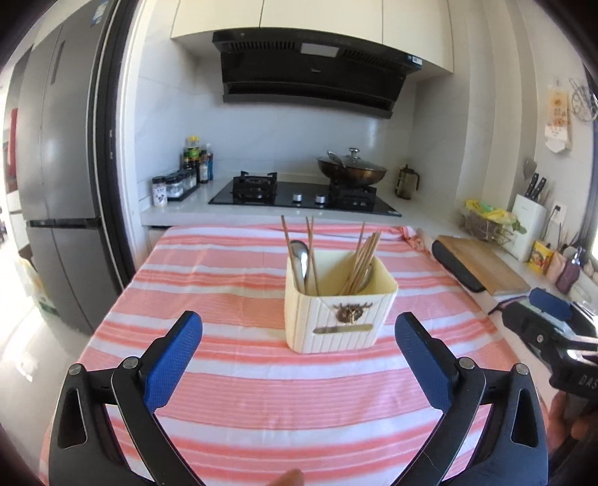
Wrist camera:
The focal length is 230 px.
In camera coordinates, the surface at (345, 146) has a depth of 1185 mm.
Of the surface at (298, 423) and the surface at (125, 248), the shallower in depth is the surface at (298, 423).
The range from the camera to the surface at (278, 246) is 657 mm.
